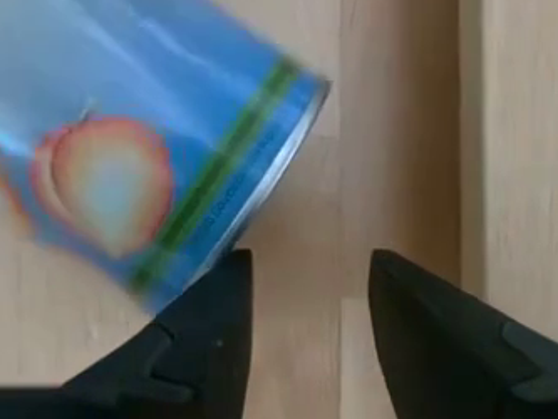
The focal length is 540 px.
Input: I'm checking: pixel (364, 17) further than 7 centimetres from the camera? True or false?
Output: true
